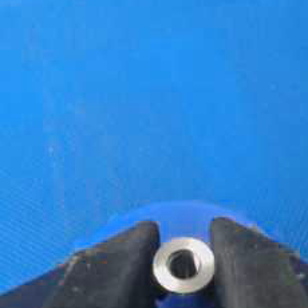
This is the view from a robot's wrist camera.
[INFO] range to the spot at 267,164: 222 mm
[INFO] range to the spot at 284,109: 230 mm
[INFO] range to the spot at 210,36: 243 mm
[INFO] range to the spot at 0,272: 210 mm
